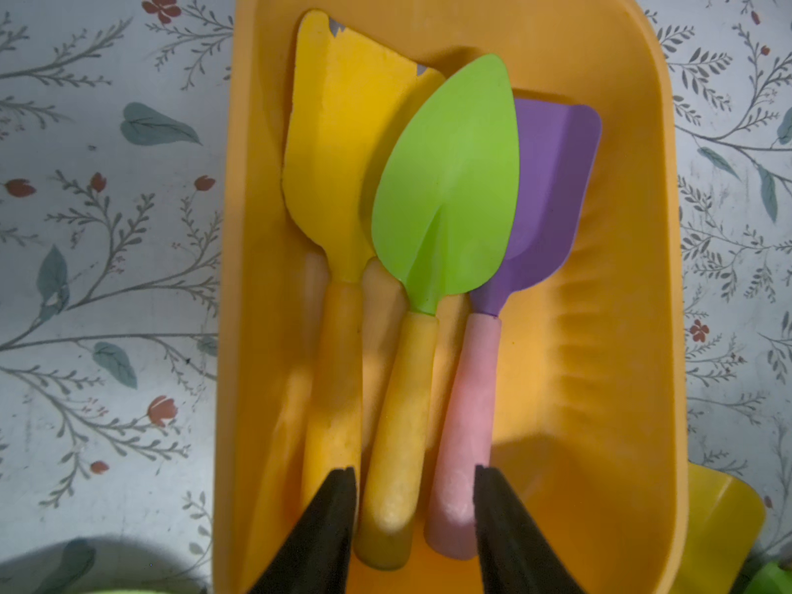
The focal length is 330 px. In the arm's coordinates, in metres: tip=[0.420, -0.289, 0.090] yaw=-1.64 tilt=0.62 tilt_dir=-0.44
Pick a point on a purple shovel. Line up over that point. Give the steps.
Purple shovel: pixel (560, 130)
Where the gripper would land: (378, 432)
Error right in the picture ≈ 0.085 m
Error up in the picture ≈ 0.130 m
Picture right, in the arm's axes = (cos(yaw), sin(yaw)) = (cos(-1.64), sin(-1.64)) = (-0.069, -0.998)
Picture up, in the arm's axes = (-sin(yaw), cos(yaw)) = (0.998, -0.069)
Move = error right * picture right + error up * picture up = 0.085 * (-0.069, -0.998) + 0.130 * (0.998, -0.069) = (0.124, -0.094) m
New position = tip + move = (0.420, -0.289) + (0.124, -0.094) = (0.544, -0.383) m
Length of the move = sqrt(0.124^2 + (-0.094)^2) = 0.156 m
Already lined up (within 0.02 m)? 0.156 >= 0.02, so no
